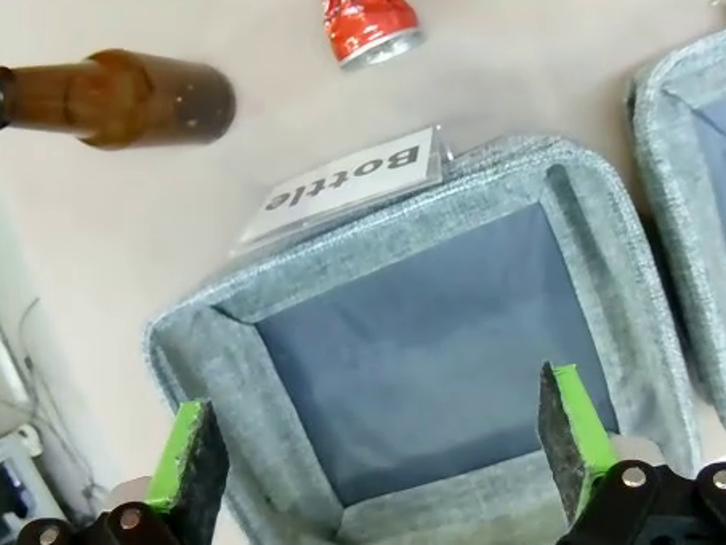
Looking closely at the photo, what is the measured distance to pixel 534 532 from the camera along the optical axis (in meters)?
0.33

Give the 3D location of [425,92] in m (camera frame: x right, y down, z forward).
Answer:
(0.038, -0.107, 0.335)

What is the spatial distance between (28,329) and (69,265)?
1.34 meters

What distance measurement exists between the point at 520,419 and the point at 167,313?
0.758 ft

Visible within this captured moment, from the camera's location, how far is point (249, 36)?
13.84 inches

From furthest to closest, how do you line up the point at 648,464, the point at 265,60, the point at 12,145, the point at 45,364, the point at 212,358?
1. the point at 45,364
2. the point at 12,145
3. the point at 212,358
4. the point at 265,60
5. the point at 648,464

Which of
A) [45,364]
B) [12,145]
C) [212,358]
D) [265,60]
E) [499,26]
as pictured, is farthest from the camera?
[45,364]

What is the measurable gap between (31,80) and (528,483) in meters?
0.37

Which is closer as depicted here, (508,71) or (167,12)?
(508,71)

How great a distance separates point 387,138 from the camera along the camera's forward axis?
13.71 inches

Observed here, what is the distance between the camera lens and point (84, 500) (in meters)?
1.64

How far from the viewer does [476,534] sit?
36.2 cm

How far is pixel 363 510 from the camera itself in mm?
405

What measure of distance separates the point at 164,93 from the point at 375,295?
0.579ft

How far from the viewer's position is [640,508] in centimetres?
8.7

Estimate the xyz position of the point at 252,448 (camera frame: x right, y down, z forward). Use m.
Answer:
(-0.078, 0.125, 0.397)

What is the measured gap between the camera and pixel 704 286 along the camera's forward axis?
23.6 centimetres

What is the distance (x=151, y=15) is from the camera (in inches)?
14.30

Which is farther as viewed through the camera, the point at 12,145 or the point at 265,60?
the point at 12,145

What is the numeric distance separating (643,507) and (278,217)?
0.26 m

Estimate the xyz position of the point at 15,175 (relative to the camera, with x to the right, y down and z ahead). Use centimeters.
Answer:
(-29.3, -7.9, 42.5)

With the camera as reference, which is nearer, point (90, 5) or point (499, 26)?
point (499, 26)

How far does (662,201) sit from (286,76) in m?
0.24
